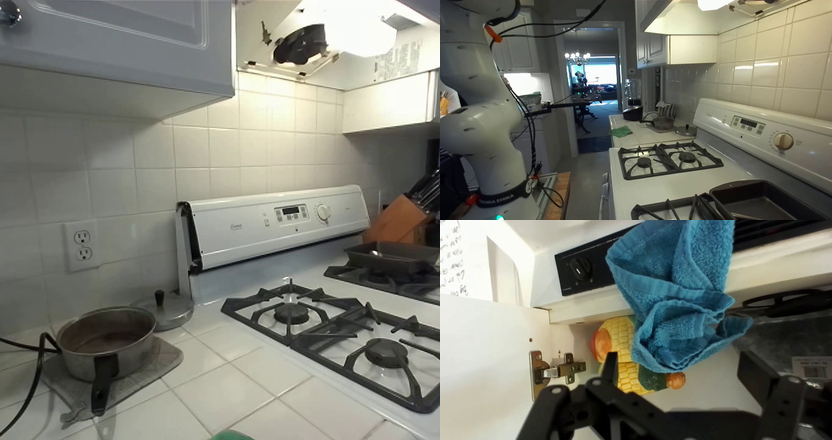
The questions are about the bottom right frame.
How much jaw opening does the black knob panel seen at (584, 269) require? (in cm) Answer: 2.1 cm
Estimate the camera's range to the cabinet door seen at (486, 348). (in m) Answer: 0.243 m
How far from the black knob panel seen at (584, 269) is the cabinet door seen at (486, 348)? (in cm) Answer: 13.7 cm
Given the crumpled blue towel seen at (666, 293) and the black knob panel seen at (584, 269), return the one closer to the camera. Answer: the crumpled blue towel
